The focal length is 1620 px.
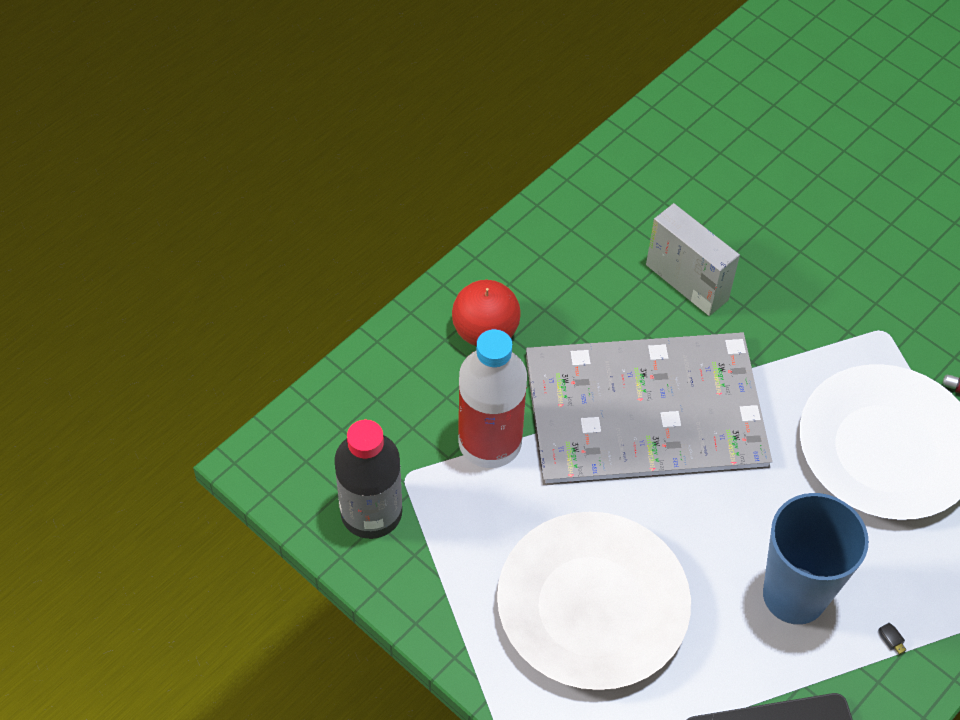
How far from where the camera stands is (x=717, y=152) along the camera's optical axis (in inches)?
66.92

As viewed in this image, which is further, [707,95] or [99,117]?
[99,117]

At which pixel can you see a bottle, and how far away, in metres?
(368, 481), 1.364 metres

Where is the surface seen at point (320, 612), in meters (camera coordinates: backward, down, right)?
(-2.317, 0.362, -0.229)

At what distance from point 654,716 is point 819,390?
35.7 centimetres

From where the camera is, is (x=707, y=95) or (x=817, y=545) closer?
(x=817, y=545)

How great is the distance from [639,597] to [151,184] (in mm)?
1583

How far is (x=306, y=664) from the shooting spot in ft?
7.458

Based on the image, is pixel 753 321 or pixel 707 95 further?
pixel 707 95

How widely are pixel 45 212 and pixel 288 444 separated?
1.366 meters

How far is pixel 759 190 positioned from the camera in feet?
5.488

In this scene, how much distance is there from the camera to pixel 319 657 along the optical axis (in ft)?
7.478

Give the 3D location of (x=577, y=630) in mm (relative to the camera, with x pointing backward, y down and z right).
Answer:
(-1395, 234, 84)

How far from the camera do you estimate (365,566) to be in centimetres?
143.1

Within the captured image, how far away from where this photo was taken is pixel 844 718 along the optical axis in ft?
4.433

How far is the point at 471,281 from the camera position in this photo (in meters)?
1.603

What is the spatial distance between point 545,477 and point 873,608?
0.311 m

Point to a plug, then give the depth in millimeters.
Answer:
[892, 637], 1392 millimeters

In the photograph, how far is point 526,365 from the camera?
155.0 cm
